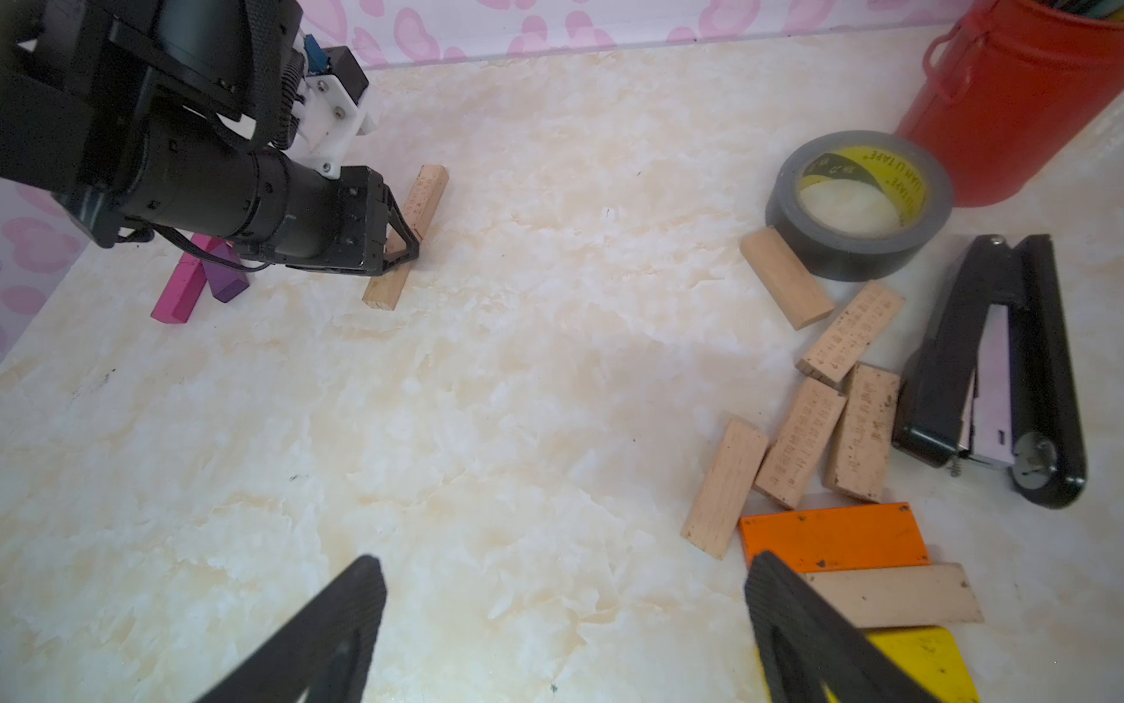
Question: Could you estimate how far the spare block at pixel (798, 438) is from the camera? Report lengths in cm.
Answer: 24.2

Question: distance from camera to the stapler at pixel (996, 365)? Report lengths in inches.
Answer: 8.9

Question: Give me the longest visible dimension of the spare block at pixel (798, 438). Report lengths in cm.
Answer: 7.6

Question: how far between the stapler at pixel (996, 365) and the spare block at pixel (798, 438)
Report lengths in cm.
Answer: 11.4

